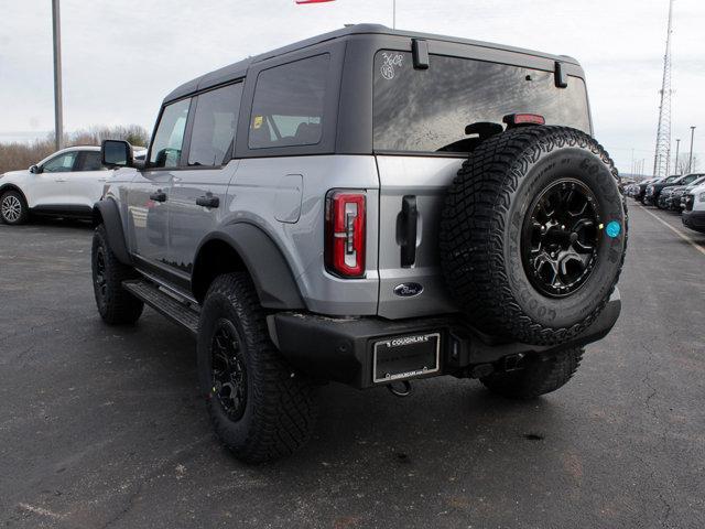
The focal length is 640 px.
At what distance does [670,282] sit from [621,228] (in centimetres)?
620

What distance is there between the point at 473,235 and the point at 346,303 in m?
0.57

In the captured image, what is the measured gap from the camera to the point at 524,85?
10.6 ft

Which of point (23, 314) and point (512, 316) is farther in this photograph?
point (23, 314)

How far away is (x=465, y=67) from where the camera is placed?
3.00 metres

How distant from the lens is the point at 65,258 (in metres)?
9.83

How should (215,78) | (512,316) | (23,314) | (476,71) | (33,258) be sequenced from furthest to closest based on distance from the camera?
(33,258)
(23,314)
(215,78)
(476,71)
(512,316)

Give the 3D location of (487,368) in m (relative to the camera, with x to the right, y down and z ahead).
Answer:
(0.61, 0.47, 2.92)

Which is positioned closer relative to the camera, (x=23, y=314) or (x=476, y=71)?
(x=476, y=71)

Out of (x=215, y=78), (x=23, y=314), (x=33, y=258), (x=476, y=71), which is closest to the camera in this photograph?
(x=476, y=71)

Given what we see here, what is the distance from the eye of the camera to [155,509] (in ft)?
8.71

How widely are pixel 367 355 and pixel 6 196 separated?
14.1 metres

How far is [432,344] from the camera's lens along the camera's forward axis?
8.82 feet

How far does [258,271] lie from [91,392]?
1.86 m

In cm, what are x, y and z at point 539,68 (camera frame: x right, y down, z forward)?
(96, -101, 331)

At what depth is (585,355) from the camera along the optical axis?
16.3ft

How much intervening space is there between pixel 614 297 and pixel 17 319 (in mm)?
5127

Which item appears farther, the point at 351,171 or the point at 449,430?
the point at 449,430

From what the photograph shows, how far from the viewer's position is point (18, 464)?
9.98ft

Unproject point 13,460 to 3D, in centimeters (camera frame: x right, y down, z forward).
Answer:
(-163, 94, 308)

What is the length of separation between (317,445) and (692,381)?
2700 mm

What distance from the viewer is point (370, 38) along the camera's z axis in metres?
2.69

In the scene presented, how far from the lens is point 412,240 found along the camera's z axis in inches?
104
